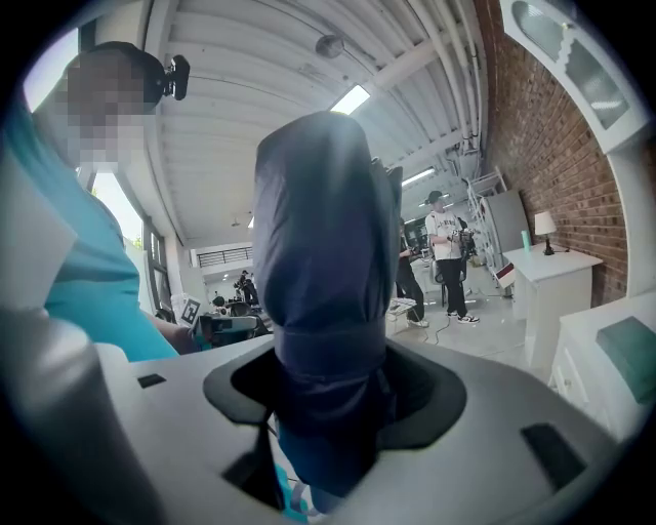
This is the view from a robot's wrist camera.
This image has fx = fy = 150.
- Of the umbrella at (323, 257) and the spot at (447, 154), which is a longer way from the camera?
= spot at (447, 154)
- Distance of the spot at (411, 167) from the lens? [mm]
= 2849
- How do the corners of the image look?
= Dark, with black vignetting
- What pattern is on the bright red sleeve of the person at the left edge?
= The clothing on the person at the left edge is teal blue, not bright red.
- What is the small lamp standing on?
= A white table
